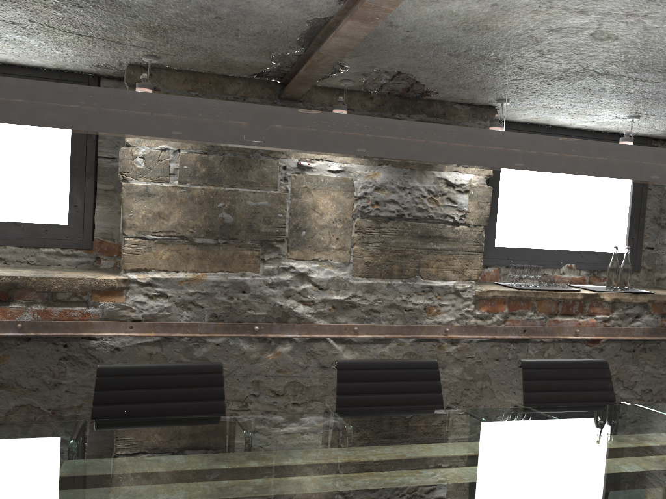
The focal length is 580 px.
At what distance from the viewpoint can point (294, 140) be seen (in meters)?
1.58

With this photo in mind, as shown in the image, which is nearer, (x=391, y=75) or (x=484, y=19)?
(x=484, y=19)

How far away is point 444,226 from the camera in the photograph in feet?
11.1

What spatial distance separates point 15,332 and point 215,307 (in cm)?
96

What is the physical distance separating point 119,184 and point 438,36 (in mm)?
1983

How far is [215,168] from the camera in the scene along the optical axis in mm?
3022

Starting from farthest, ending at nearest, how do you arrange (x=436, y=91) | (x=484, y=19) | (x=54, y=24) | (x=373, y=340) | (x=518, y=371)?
(x=518, y=371), (x=373, y=340), (x=436, y=91), (x=54, y=24), (x=484, y=19)

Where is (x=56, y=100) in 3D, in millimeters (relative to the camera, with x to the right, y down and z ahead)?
(-684, -369, 1425)

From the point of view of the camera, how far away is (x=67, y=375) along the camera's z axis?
2.90m

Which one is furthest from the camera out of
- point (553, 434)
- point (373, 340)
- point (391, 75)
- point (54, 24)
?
point (373, 340)

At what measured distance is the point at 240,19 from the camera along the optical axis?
2118mm

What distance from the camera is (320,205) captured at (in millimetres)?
3176

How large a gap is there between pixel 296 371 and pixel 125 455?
1.57 metres

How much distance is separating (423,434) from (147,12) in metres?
1.81

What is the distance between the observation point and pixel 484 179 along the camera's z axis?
3.43m

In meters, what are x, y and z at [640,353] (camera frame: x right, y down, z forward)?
(2.02, 0.69, 3.80)

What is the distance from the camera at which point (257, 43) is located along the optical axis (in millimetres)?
2402

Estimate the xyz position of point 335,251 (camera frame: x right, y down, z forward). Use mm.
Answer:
(16, 13, 3219)

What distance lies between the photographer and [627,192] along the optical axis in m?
4.14

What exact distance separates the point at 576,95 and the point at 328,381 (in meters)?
2.03

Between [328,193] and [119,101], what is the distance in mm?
1800

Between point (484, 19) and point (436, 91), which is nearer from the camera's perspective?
point (484, 19)
